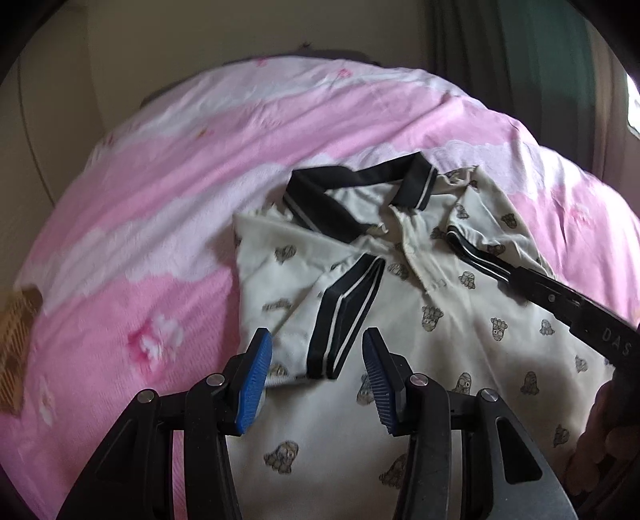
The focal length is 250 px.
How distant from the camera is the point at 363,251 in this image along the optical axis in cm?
22.2

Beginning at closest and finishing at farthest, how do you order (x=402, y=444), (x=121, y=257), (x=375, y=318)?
(x=402, y=444) < (x=375, y=318) < (x=121, y=257)

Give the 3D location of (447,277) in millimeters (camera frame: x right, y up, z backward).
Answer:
(113, -5, -193)

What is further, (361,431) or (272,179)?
(272,179)

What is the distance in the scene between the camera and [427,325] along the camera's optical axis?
0.17m

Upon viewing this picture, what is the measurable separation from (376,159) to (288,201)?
0.438 feet

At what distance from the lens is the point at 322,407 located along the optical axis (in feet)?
0.43

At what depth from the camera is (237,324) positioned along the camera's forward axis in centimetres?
18.4

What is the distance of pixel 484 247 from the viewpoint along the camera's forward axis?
0.686 feet

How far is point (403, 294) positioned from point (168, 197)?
1.074 feet

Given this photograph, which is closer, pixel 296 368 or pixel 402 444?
pixel 402 444

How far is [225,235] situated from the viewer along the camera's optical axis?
0.25 meters

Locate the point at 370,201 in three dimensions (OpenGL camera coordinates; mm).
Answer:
(59, 79, -263)

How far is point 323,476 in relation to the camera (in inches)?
3.99

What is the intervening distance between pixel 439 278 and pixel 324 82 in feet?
1.87

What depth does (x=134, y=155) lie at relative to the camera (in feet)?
1.25

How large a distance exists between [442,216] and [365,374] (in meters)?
0.19

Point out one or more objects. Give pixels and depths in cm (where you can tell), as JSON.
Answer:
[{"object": "green curtain", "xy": [520, 52]}, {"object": "black collar", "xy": [320, 200], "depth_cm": 23.9}, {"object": "cream polo shirt", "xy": [448, 340], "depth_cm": 15.5}, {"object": "pink bed cover", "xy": [160, 200], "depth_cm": 29.6}]
